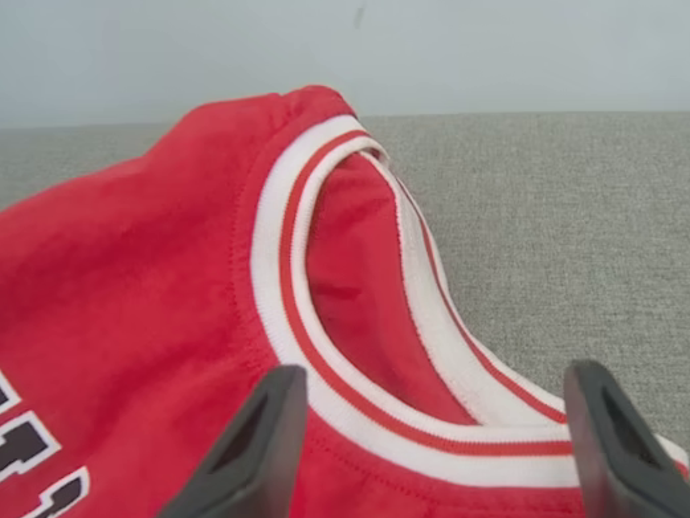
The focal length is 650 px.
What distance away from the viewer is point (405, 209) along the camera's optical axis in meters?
0.19

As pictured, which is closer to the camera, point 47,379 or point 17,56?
point 47,379

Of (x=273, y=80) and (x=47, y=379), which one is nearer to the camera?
(x=47, y=379)

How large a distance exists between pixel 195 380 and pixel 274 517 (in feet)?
0.27

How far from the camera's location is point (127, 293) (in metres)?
0.18

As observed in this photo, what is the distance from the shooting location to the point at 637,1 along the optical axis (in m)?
0.40

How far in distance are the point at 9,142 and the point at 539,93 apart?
0.31 metres

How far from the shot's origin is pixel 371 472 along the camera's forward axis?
5.59 inches

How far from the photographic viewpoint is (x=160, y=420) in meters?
0.16

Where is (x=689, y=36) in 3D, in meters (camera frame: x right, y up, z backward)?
(0.216, 0.141, -0.402)

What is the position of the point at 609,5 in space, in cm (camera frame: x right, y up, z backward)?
(16.4, 15.6, -40.7)

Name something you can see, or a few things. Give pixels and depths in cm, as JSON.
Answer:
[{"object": "white-trimmed armhole", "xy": [405, 421], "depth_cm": 15.0}]

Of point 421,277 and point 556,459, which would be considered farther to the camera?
point 421,277

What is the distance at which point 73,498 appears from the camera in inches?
6.05

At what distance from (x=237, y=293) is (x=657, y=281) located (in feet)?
0.42

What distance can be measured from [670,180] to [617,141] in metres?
0.04

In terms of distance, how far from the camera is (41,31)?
51.7 cm

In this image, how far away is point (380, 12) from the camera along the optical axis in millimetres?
449
